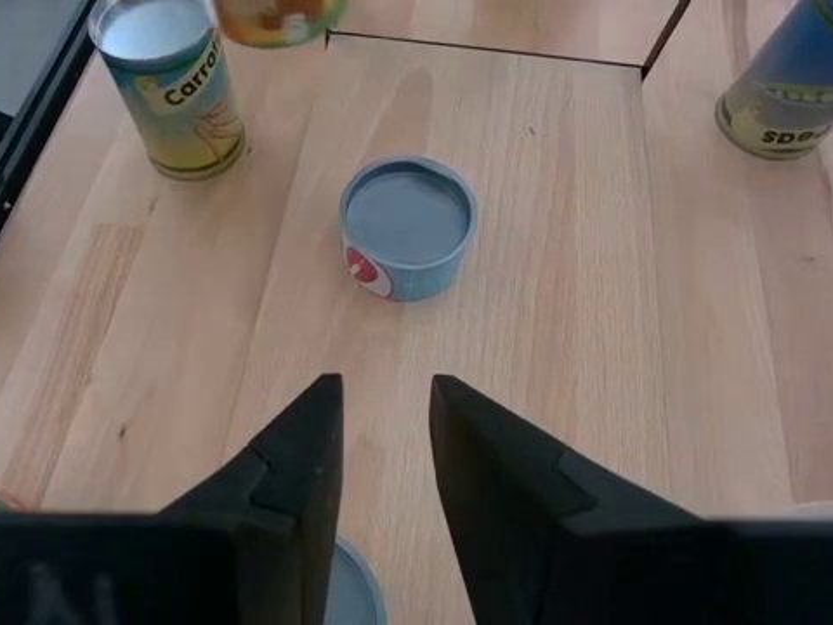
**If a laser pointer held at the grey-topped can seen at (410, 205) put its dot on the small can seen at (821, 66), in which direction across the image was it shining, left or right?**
right

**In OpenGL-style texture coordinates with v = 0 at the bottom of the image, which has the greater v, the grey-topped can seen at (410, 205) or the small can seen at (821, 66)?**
the small can

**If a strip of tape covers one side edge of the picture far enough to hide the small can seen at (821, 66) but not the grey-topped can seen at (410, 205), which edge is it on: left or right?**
right

